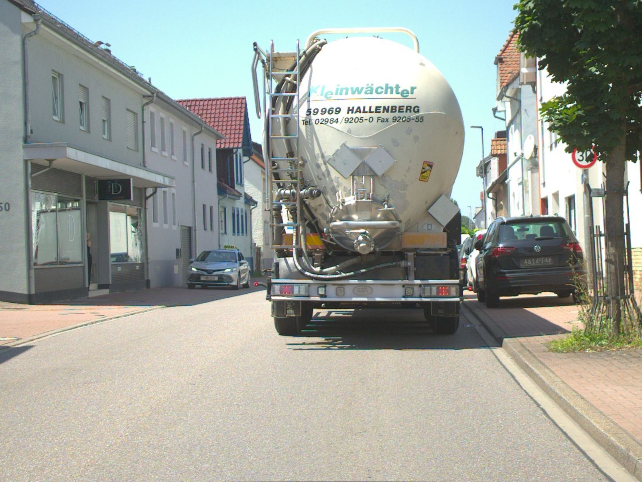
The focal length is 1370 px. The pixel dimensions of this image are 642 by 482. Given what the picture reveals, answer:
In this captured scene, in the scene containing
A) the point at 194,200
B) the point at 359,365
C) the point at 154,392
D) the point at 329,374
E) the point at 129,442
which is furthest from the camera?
the point at 194,200

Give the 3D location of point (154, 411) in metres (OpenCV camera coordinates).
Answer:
(-1.33, 1.36, 11.00)

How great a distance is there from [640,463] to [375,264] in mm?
8515

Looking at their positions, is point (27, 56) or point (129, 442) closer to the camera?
point (129, 442)

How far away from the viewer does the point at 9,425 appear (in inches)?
421

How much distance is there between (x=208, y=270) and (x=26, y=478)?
4020 centimetres

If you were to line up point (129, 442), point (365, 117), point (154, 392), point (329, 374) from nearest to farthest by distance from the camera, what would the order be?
point (129, 442)
point (154, 392)
point (329, 374)
point (365, 117)

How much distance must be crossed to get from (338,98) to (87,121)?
2208 centimetres

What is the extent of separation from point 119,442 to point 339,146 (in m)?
7.27

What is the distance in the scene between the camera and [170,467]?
8.44 meters

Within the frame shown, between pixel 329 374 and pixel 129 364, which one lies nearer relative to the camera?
pixel 329 374

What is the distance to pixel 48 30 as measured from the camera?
33.0 meters

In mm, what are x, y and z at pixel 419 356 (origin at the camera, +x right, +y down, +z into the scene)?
(1120, 1310, 15632)

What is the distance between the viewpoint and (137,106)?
4395cm

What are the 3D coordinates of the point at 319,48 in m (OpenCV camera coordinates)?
(-0.02, -2.28, 16.39)

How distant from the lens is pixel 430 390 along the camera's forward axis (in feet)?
40.3

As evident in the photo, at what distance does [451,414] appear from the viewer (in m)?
10.9

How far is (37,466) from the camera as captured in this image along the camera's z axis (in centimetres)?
872

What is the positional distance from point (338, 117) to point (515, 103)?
47.1 meters

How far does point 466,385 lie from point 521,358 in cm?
273

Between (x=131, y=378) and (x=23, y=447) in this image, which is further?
(x=131, y=378)

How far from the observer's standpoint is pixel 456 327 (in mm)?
18250

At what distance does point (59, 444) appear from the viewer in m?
9.54
